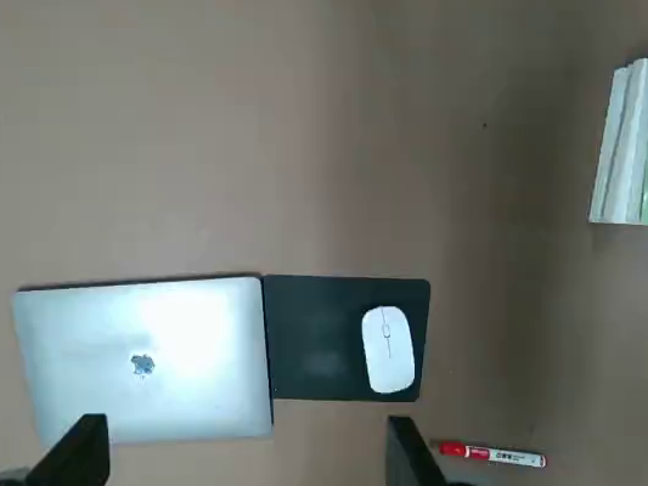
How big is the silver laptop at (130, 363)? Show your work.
Physical size ~ 30.3 cm
Edge pixels: (26, 371), (265, 355)
Size in the image = sqrt((265 - 26)**2 + (371 - 355)**2) = 240 px
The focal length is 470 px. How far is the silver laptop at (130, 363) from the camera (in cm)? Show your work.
Distance from the camera = focal length * physical size / size in the image = 470 * 30.3 / 240 = 59.3 cm
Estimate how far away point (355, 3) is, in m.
0.51
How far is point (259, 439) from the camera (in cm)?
62.2
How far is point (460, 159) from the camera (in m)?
0.55
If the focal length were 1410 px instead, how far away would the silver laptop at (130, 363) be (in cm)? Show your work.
Distance from the camera = focal length * physical size / size in the image = 1410 * 30.3 / 240 = 178.0 cm
